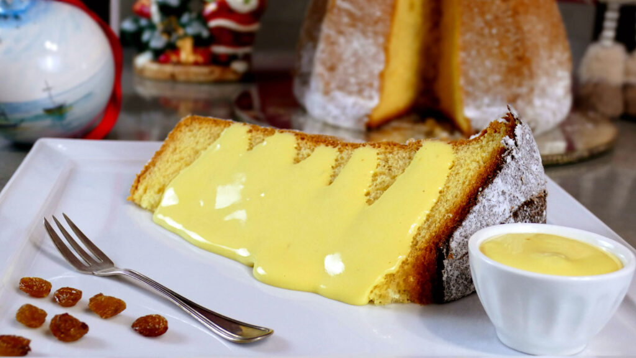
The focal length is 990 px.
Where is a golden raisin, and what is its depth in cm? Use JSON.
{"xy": [68, 327], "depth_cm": 43.7}
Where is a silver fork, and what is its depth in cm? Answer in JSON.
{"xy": [181, 301], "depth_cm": 46.9}
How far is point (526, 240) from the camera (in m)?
0.468
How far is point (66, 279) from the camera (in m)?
0.494
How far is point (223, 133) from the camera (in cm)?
60.6
